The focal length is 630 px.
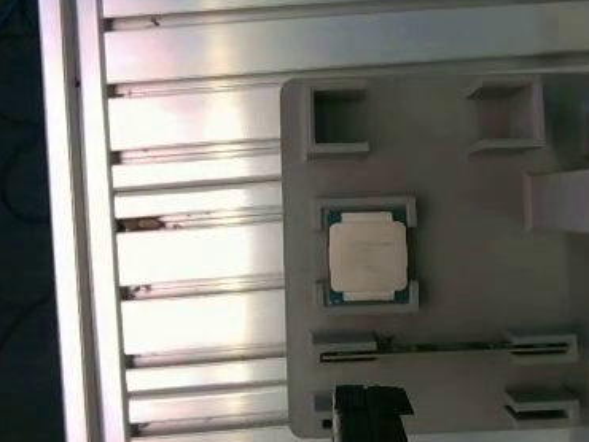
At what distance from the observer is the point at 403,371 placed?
36.7 cm

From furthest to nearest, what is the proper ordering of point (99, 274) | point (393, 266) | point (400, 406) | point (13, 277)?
point (13, 277) > point (99, 274) > point (393, 266) > point (400, 406)

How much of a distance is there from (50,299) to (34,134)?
0.315m

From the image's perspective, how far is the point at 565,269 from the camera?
36.3 cm

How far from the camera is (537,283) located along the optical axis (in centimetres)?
36.4

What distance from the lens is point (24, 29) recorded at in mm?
1205

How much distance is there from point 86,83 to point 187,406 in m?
0.198

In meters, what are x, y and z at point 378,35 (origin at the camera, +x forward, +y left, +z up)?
(0.367, -0.050, 0.110)

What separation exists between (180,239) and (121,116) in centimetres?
8.0

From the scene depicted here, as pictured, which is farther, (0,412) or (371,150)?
(0,412)

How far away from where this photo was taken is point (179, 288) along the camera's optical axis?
37.7cm

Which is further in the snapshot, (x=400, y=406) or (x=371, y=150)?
(x=371, y=150)

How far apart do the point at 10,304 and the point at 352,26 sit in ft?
3.495

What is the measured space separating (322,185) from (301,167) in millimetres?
16

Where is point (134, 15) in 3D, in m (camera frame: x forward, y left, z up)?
(0.373, 0.095, 0.123)

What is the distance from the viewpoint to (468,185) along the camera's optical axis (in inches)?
14.26

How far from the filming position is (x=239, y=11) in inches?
14.59

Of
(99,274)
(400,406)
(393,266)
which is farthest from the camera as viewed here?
(99,274)

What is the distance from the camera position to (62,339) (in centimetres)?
37.7

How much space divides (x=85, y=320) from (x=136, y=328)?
0.098 ft

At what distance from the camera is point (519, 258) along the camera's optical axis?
1.192 ft

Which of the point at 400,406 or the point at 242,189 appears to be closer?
the point at 400,406

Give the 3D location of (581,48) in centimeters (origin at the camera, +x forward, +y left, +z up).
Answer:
(36.4, -17.3, 10.4)
